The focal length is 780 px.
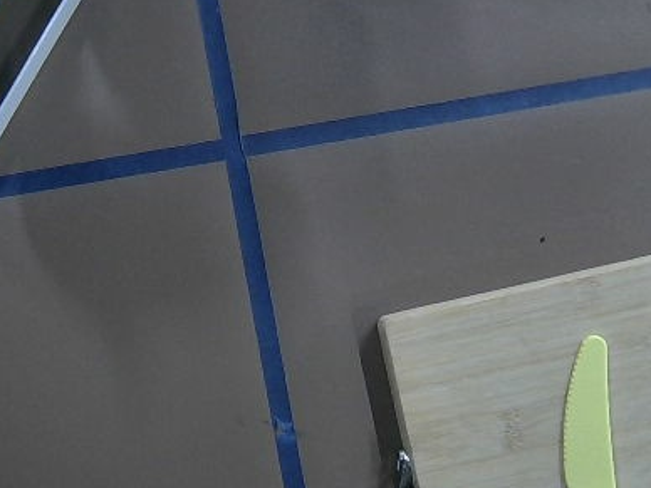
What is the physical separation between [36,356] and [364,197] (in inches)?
6.71

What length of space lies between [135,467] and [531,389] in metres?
0.188

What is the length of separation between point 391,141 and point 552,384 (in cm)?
13.6

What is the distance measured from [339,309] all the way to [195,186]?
0.291ft

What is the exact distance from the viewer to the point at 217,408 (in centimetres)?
36.1

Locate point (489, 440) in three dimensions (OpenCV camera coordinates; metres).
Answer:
(0.076, 0.091, 0.357)

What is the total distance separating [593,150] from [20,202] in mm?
270

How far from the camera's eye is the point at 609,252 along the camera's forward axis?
376 mm

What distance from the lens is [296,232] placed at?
369mm

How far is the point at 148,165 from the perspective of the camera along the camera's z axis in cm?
36.6

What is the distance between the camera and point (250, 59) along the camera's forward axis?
37.3cm

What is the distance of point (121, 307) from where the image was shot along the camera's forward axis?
0.361 meters

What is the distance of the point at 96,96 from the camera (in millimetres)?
366

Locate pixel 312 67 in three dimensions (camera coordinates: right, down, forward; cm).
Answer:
(-0.6, -8.2, 37.4)

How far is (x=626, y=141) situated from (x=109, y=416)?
0.277 meters

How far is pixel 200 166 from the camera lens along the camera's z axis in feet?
1.205

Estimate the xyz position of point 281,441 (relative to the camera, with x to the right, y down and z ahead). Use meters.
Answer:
(-0.021, 0.093, 0.362)

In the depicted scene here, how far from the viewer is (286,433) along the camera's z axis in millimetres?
363
